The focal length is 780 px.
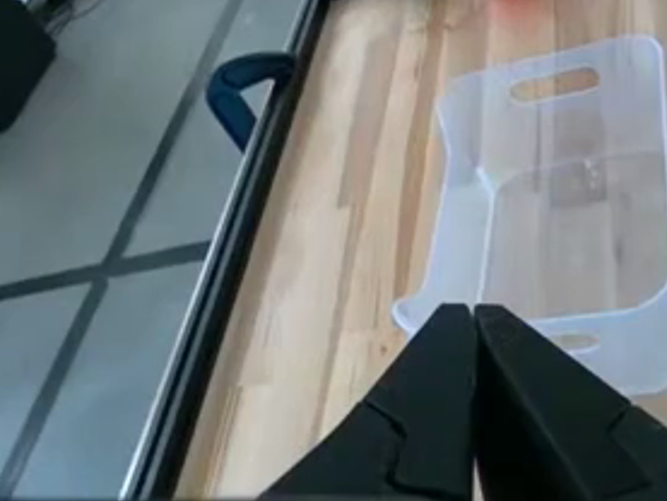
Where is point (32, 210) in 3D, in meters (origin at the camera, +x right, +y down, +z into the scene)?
(-1.062, -0.147, 2.890)

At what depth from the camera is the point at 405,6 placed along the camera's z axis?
29.74 inches

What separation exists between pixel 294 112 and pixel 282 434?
0.340 metres

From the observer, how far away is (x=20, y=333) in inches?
94.46

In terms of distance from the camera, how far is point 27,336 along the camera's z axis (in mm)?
2369

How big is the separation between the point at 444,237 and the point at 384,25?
31.5 cm

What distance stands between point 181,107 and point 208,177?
52.5cm

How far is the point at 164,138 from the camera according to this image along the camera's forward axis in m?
2.805

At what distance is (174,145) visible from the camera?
2736 mm

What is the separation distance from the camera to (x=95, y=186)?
2.810m

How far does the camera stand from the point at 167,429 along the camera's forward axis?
1.674 feet

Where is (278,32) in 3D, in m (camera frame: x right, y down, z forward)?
(-0.205, -0.832, 2.964)

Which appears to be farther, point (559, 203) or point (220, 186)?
point (220, 186)

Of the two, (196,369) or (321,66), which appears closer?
(196,369)

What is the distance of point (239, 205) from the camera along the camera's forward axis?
25.36 inches

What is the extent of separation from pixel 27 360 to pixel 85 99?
1.434 meters

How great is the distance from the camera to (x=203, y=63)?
3064 millimetres

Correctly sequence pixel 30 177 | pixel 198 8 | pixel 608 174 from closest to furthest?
pixel 608 174
pixel 30 177
pixel 198 8

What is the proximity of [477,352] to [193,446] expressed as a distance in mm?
445

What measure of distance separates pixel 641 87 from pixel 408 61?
22.9cm

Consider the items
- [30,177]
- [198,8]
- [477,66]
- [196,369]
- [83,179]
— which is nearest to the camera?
[196,369]

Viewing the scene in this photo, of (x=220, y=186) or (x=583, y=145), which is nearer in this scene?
(x=583, y=145)

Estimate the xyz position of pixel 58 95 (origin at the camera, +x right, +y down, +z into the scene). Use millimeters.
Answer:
(-1189, -686, 3508)
